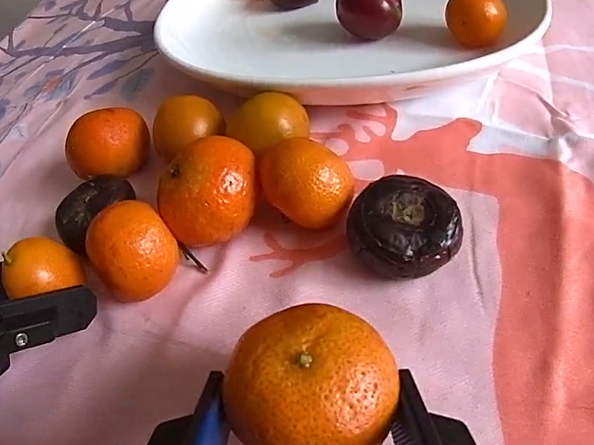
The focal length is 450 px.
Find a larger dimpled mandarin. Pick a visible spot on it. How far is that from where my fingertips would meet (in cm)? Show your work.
Where the fingertips would meet: at (317, 392), depth: about 12.9 cm
Larger dimpled mandarin: at (311, 389), depth: about 9.5 cm
Forward = object depth - fingertip depth = 9.5 - 12.9 = -3.4 cm
Right of the fingertips: about -0.2 cm
Down from the fingertips: about -1.0 cm
Distance = sqrt(forward^2 + right^2 + down^2) = sqrt((-3.4)^2 + (-0.2)^2 + (-1.0)^2) = 3.5 cm
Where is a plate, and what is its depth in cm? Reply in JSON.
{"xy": [320, 82], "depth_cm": 17.8}
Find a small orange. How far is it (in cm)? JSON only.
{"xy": [40, 266], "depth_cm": 14.8}
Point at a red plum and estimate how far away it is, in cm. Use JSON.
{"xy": [368, 6], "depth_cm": 21.3}
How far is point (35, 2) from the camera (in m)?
1.069
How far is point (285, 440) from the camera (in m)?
0.094
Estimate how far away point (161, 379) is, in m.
0.153
